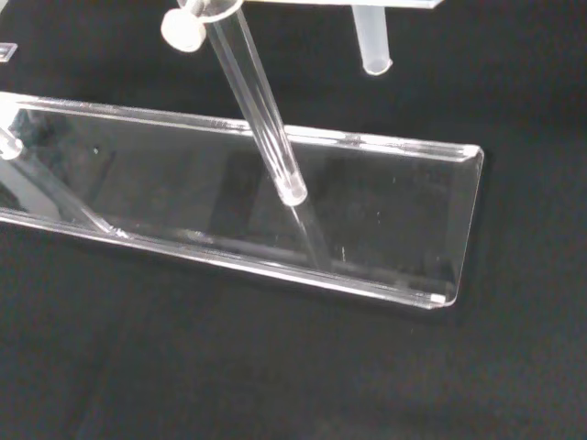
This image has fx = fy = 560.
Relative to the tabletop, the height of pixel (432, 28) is 0 cm.
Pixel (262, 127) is 7 cm above the tabletop.
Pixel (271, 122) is 7 cm above the tabletop.
